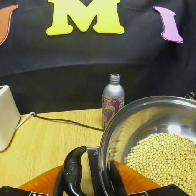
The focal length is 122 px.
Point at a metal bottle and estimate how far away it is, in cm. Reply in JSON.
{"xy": [113, 101], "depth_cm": 30.5}
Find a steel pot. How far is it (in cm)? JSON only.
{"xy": [177, 116], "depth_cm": 19.2}
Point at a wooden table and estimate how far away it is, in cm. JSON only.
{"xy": [31, 153], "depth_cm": 27.0}
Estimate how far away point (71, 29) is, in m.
0.395
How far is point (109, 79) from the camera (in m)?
0.553
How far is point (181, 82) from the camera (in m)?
0.553
